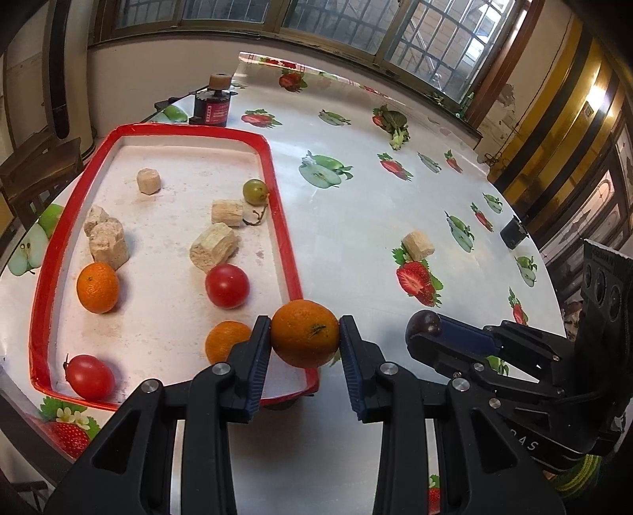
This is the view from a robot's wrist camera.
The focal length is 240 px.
Q1. what is the distance from camera to the small dark jar near [209, 107] minus the distance to the orange near [305, 334]
(in mm) No need to be exact.
A1. 182

Q2. ok so the green grape near [255, 191] and the black cup near [513, 237], which one is further away from the camera in this shot
A2. black cup

Q3. Does the camera see pixel [395, 237] from a shorter distance than the red tray near [283, 242]? (yes/no)
A3. No

Q4. From the viewpoint of this shot, is pixel [327, 133] under 180 mm away? (yes/no)
A4. No

